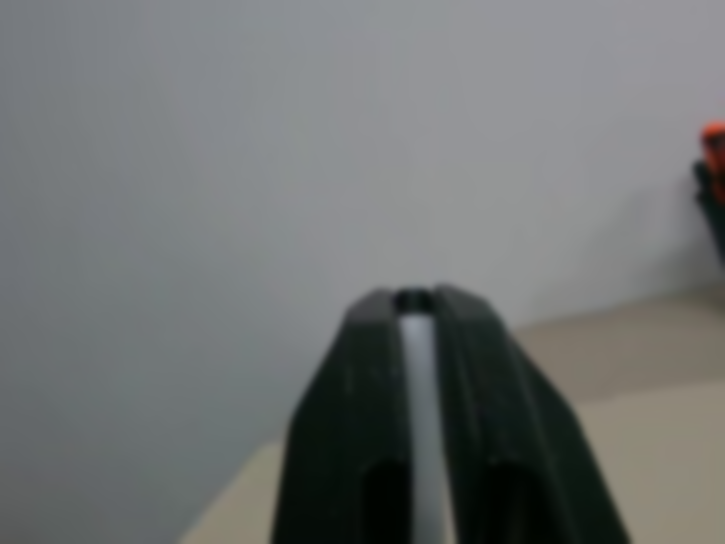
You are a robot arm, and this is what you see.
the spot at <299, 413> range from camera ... 7 cm
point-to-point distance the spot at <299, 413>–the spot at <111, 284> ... 84 cm
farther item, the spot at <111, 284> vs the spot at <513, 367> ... the spot at <111, 284>
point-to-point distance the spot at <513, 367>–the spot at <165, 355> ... 83 cm
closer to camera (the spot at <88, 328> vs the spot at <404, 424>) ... the spot at <404, 424>
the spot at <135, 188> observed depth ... 76 cm
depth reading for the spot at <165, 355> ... 82 cm
